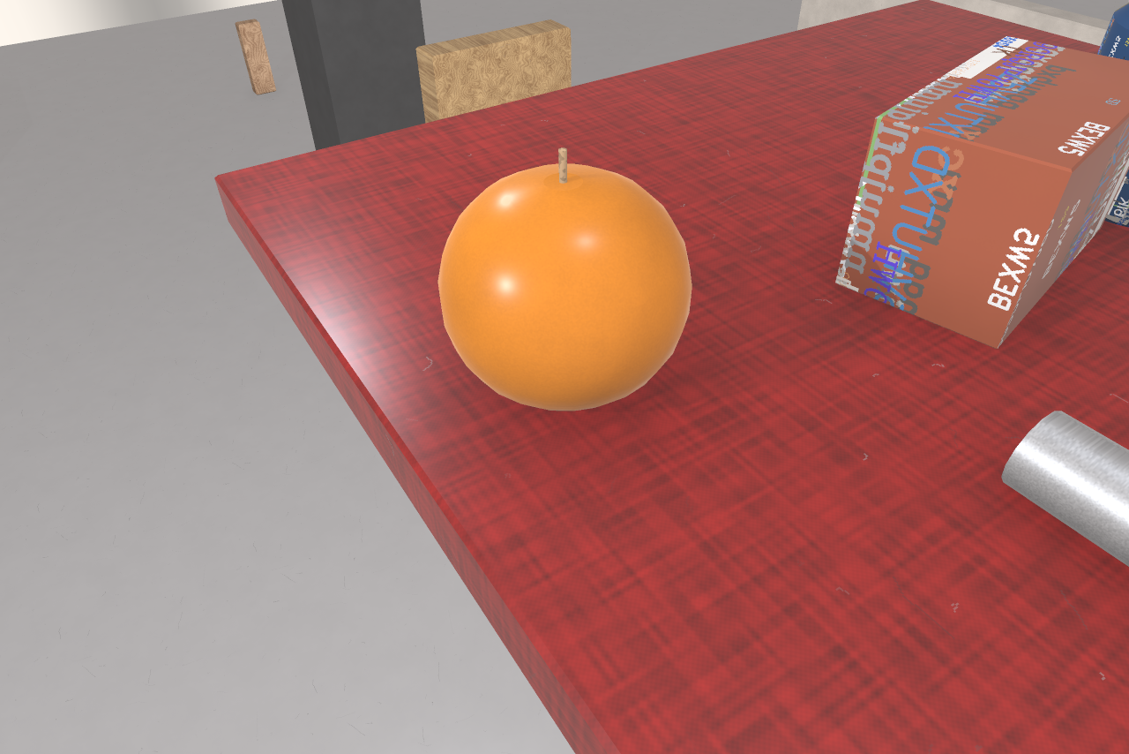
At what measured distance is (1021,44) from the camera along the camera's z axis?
13.60 inches

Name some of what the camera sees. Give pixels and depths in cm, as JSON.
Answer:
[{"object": "box", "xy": [989, 185], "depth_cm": 27.2}]

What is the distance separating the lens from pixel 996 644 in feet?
0.675

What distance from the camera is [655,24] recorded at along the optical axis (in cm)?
368.3

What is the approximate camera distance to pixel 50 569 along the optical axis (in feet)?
4.499

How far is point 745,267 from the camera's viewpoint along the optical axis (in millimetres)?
346

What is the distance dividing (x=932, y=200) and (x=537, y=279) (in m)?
0.159

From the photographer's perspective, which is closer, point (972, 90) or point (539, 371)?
point (539, 371)

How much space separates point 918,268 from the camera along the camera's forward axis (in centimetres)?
30.5

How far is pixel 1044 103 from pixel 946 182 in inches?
2.15

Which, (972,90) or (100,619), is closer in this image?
(972,90)

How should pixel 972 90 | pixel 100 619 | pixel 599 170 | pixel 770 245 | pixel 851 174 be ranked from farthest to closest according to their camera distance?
pixel 100 619, pixel 851 174, pixel 770 245, pixel 972 90, pixel 599 170

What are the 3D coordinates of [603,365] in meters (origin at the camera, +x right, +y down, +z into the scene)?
(0.012, -0.003, 0.236)

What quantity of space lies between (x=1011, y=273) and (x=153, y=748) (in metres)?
1.261

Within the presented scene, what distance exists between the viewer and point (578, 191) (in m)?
0.237

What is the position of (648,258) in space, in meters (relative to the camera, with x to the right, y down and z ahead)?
(0.025, -0.035, 0.233)

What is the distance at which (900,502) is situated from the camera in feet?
0.797

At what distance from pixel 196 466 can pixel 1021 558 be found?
158.1 cm
